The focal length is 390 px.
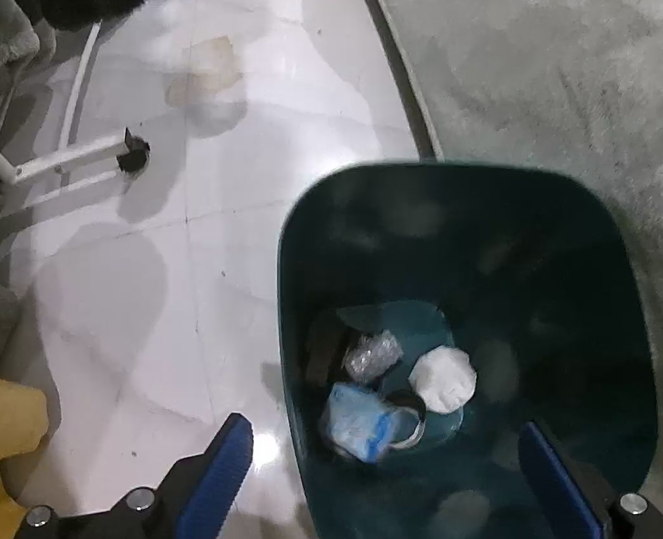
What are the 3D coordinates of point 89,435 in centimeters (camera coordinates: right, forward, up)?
(-31.1, 39.2, -19.2)

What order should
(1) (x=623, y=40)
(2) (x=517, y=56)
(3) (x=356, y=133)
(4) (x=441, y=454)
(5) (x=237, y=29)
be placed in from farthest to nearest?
(5) (x=237, y=29), (3) (x=356, y=133), (4) (x=441, y=454), (2) (x=517, y=56), (1) (x=623, y=40)

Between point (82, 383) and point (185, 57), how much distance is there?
0.526 m

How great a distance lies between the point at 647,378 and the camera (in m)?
0.185

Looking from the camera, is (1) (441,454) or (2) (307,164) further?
(2) (307,164)

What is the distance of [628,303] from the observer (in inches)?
8.06

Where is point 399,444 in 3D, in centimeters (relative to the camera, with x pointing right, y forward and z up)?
(7.3, 40.5, -19.6)

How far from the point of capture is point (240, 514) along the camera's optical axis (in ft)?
1.278

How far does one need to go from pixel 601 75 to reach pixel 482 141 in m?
0.156

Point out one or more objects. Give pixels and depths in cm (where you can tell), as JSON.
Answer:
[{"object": "grey bed", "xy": [612, 84], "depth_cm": 18.8}, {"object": "white paper ball", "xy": [445, 381], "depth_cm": 41.3}, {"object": "white floor", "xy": [144, 276], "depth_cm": 45.7}, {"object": "dark green bin", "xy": [612, 250], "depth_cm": 21.4}, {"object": "blue tissue pack", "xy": [356, 423], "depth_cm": 38.3}, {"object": "small crumpled clear wrap", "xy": [372, 356]}]

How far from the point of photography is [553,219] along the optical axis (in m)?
0.248

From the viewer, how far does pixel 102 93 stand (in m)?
0.541

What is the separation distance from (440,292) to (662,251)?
272 mm

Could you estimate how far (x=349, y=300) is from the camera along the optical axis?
430 mm

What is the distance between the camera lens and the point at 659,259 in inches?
6.96

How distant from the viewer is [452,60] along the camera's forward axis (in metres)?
0.377

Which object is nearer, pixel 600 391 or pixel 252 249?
pixel 600 391

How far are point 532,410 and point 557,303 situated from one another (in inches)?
4.73
